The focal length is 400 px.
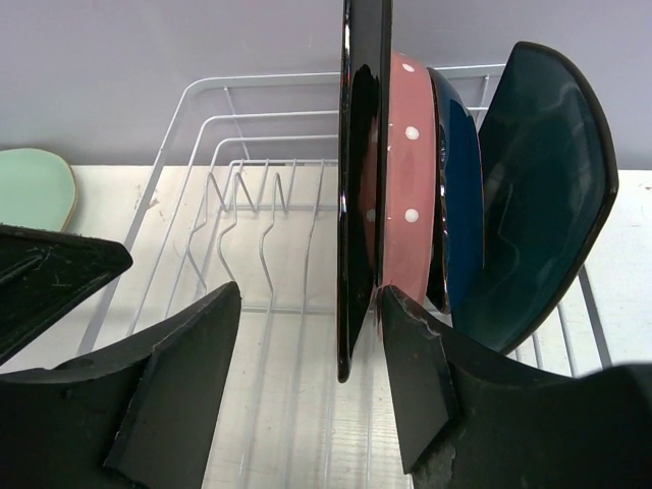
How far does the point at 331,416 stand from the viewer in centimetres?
30.6

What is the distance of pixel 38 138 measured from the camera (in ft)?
1.483

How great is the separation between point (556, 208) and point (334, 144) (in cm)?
26.4

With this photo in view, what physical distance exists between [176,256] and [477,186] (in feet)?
0.943

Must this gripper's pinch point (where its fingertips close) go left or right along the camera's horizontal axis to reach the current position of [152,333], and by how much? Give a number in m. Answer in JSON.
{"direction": "left", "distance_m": 0.035}

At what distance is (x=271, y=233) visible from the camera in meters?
0.397

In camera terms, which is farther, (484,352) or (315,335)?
(315,335)

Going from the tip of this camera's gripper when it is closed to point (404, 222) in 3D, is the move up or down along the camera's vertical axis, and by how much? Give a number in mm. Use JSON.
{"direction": "up", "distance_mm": 30}

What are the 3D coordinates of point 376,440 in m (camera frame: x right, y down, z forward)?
(0.038, 0.143, 0.299)

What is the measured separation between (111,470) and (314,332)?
0.282 meters

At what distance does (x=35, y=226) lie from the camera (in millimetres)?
420

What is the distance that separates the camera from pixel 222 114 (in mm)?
402

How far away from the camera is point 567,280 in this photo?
0.588 feet

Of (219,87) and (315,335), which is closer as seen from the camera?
(315,335)

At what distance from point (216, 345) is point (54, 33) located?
1.205ft

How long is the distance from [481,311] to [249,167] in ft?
0.962

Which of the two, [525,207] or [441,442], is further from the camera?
[525,207]

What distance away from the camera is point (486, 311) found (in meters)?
0.244

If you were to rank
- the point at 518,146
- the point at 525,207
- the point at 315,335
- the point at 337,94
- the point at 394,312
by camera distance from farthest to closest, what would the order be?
1. the point at 337,94
2. the point at 315,335
3. the point at 518,146
4. the point at 525,207
5. the point at 394,312

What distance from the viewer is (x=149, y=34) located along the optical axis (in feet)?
1.095

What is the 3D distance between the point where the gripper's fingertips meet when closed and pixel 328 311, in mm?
205

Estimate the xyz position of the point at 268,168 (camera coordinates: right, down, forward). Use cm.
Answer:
(-6.3, -8.9, 43.6)

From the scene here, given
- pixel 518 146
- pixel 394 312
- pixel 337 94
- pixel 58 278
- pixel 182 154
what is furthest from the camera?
pixel 182 154

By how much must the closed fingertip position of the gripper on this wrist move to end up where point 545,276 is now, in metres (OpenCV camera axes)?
(0.111, -0.004, 0.039)

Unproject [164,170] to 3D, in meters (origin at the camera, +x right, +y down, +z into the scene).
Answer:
(-0.184, -0.091, 0.452)

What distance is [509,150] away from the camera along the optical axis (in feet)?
0.843

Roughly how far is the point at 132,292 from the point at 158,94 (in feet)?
0.641
